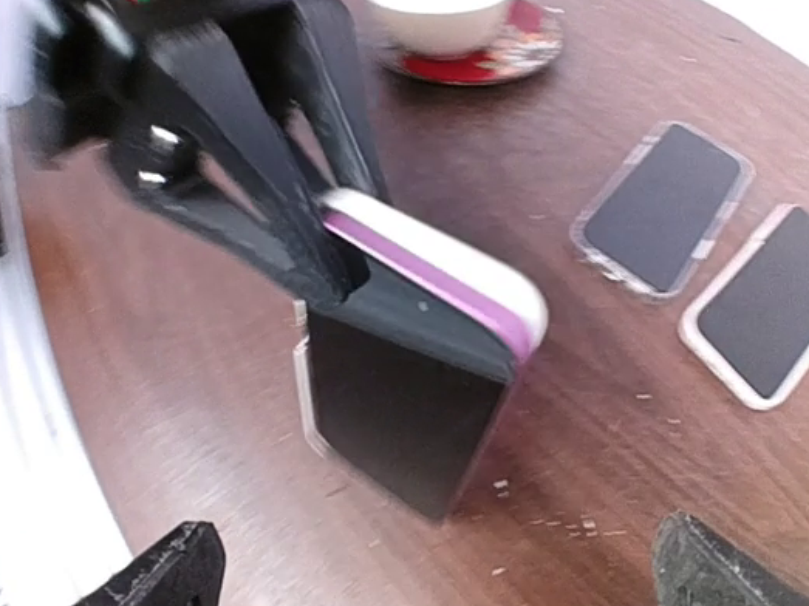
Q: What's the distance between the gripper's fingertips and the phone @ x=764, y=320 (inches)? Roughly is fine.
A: 11 in
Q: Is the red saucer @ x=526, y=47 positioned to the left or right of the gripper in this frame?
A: right
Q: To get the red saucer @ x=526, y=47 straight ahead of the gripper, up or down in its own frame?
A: up
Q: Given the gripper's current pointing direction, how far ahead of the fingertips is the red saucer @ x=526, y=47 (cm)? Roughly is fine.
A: 39 cm
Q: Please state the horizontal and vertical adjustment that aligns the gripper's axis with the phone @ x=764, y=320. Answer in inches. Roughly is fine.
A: right: 8 in; down: 2 in
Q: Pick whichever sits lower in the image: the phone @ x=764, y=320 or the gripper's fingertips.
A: the gripper's fingertips
